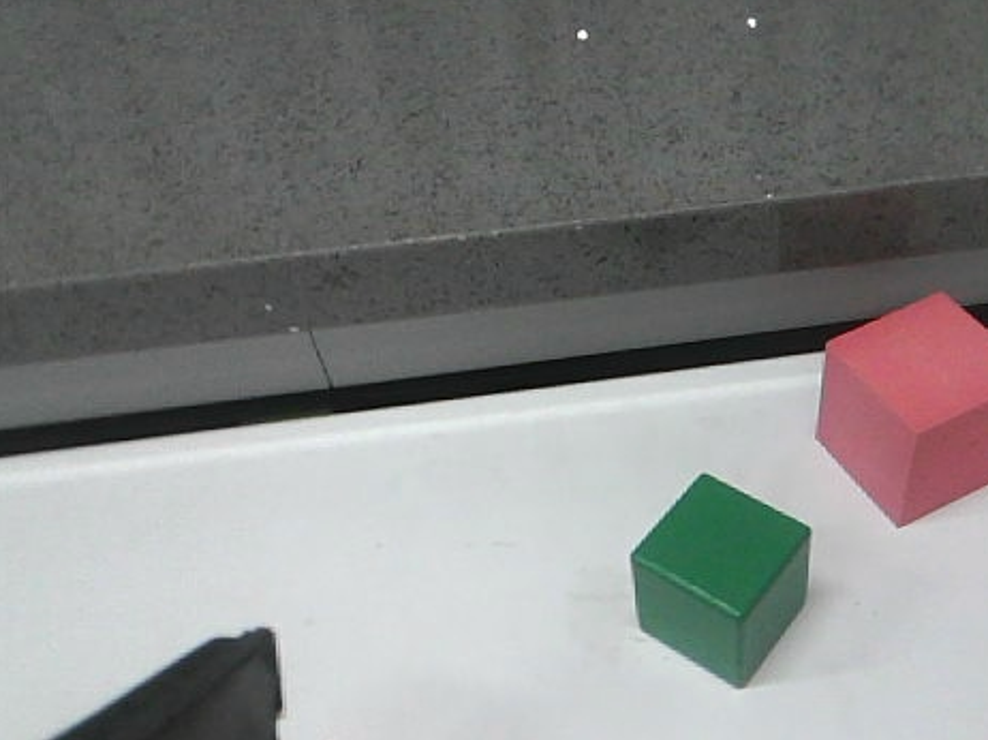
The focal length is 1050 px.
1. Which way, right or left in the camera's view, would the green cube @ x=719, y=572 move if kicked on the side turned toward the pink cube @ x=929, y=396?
Left
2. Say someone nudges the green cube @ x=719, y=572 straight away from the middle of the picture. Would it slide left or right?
Right
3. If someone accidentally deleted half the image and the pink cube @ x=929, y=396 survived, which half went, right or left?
Left
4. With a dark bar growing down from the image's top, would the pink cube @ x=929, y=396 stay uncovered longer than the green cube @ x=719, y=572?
No
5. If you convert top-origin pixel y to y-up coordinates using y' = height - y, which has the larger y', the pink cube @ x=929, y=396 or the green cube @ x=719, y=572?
The pink cube
